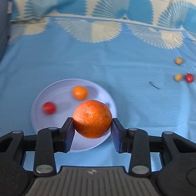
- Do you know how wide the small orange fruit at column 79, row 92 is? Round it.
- 4 cm
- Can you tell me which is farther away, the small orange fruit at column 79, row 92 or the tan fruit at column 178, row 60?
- the tan fruit
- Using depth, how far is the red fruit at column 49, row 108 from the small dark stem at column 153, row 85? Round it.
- 30 cm
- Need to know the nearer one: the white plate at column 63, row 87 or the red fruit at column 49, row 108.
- the red fruit
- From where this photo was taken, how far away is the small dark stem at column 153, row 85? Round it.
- 46 cm
